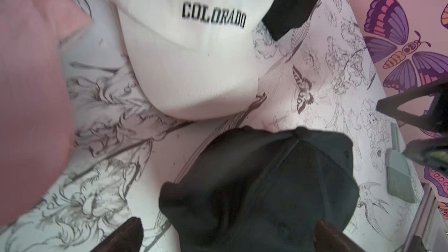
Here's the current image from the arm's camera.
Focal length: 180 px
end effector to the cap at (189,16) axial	15.1 cm.
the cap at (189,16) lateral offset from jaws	Left 4.1 cm.
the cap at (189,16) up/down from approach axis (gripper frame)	Up 10.1 cm.
